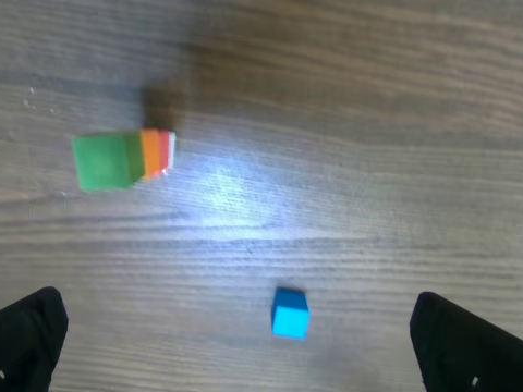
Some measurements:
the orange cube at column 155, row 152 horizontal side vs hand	Left
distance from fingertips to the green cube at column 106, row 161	10.4 cm
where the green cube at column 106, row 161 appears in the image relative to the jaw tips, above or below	Above
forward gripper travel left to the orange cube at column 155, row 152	12.7 cm
